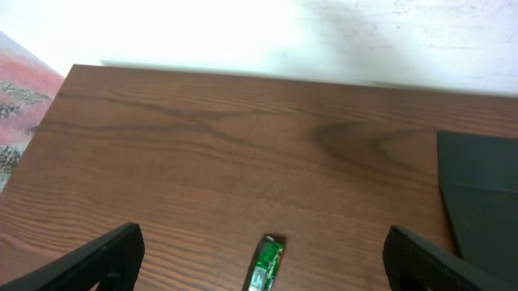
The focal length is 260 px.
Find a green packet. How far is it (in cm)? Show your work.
Pixel: (263, 269)
Edges: (251, 261), (278, 270)
Size in the image = sqrt((278 - 251)^2 + (270 - 261)^2) = 28 px
Physical size ≈ 3.6 cm
Depth = focal length * physical size / size in the image = 260 * 3.6 / 28 = 33.4 cm
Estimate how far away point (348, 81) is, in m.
0.449
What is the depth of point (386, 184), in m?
0.361
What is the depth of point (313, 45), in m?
0.405
